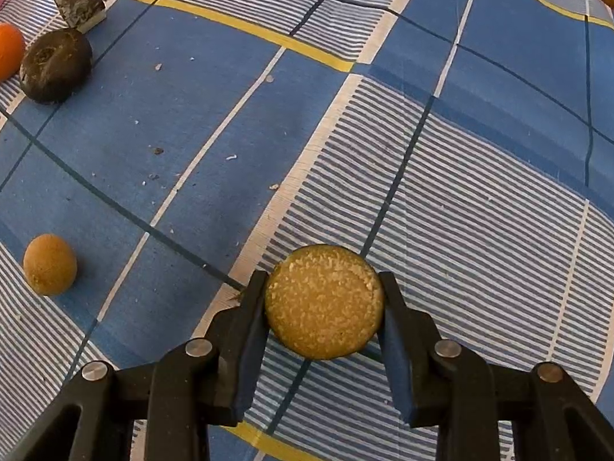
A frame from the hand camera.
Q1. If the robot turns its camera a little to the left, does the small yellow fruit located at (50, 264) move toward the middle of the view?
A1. yes

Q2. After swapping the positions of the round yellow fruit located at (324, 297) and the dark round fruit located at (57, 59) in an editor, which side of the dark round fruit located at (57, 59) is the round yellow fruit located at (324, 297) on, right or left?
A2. left

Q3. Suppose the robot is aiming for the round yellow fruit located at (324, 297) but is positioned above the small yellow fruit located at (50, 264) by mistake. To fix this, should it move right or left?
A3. right

